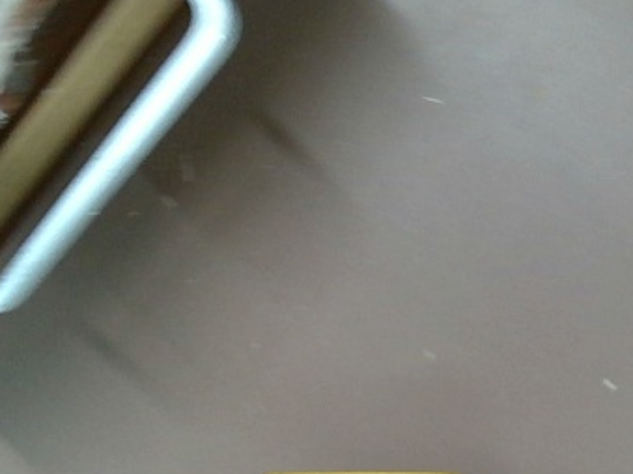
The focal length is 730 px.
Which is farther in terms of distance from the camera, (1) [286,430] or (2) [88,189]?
(1) [286,430]

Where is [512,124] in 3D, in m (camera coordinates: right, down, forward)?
(0.109, -0.062, 0.399)

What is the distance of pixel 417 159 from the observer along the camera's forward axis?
41.2 cm

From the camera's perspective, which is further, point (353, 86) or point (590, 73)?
point (353, 86)

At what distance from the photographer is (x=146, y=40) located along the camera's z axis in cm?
29.5

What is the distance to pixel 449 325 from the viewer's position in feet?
1.333

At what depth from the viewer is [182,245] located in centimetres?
44.7

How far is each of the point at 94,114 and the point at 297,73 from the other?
15.2 cm

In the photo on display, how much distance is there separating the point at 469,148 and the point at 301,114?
9.8 centimetres

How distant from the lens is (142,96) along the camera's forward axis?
31.7 cm

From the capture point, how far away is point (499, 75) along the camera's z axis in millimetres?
401

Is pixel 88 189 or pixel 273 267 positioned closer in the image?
pixel 88 189

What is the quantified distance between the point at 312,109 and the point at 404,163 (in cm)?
6.1

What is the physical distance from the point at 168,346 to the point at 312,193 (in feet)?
0.422

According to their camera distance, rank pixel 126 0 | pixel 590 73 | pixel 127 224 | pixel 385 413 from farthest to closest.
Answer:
pixel 127 224 > pixel 385 413 > pixel 590 73 > pixel 126 0

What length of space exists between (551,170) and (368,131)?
0.345 ft

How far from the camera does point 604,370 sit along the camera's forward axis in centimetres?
38.4

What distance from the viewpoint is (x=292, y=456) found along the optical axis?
42.9cm

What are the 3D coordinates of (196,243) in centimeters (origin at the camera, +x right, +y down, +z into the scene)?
(-7.0, 0.5, 44.5)

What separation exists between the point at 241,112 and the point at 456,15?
13.4 centimetres

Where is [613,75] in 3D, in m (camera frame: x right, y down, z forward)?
(0.161, -0.088, 0.386)

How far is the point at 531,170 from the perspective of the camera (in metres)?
0.396

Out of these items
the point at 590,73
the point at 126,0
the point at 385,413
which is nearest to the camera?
the point at 126,0
